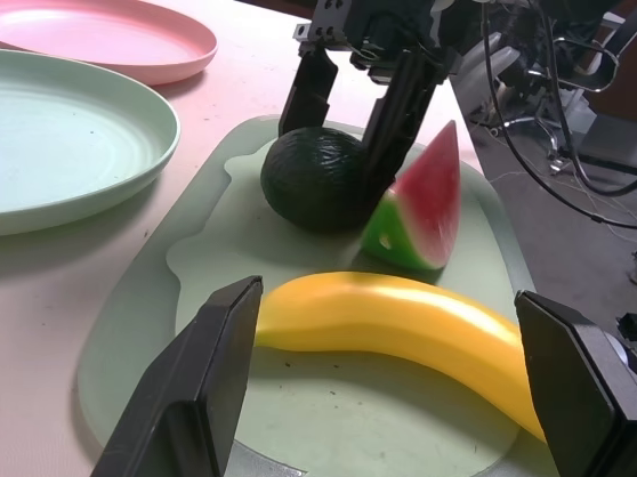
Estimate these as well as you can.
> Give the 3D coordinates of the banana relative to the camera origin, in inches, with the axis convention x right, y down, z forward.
(1.1, 0.8, 7.5)
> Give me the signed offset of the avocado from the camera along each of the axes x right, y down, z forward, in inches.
(-0.8, -2.1, 9.3)
